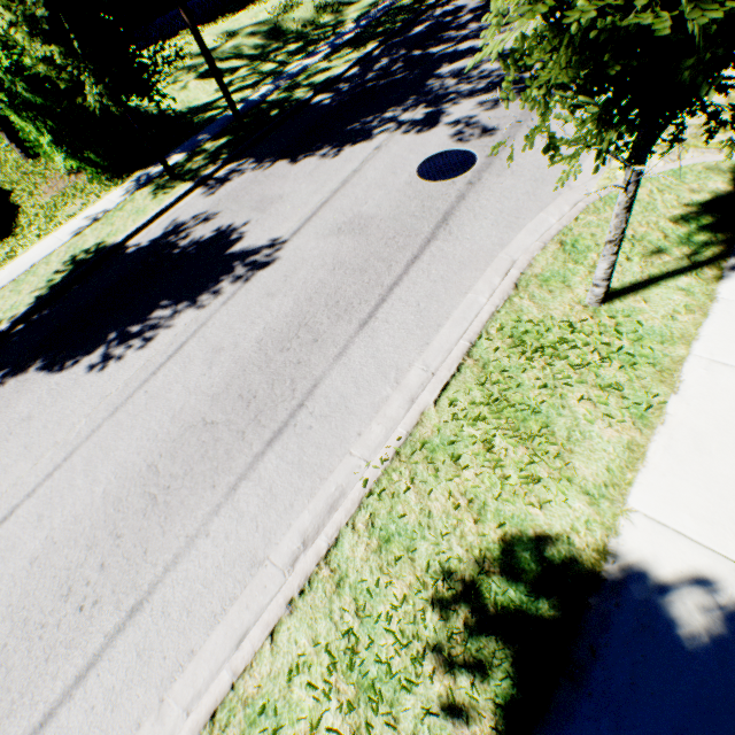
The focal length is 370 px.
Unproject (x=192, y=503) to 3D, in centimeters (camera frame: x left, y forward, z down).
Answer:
(206, 433, 160)

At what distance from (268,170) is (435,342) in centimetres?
724

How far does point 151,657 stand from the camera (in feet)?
11.5

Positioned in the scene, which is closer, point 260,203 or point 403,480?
point 403,480

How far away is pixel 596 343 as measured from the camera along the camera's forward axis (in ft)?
12.9

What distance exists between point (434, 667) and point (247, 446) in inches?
118

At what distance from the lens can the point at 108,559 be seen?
165 inches

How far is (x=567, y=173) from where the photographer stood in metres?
3.19

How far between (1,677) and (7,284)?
9.28 m

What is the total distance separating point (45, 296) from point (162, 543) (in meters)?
7.34

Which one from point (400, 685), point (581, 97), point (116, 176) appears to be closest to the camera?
point (581, 97)

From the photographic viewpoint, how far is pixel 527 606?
2.87m

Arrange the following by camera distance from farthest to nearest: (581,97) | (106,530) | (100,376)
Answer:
(100,376) > (106,530) > (581,97)

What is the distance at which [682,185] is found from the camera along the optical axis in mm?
4977

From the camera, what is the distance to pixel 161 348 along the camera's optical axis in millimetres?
6184

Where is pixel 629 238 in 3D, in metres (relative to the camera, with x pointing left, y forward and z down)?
(-3.36, 4.70, -1.65)

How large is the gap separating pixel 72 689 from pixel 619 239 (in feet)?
22.4

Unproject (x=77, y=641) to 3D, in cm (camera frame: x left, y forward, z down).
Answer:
(297, 377, 281)

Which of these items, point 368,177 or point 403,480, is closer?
point 403,480

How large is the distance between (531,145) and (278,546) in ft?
13.5

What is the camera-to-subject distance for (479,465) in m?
3.59

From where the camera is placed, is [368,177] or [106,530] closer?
[106,530]

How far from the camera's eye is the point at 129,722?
325 cm
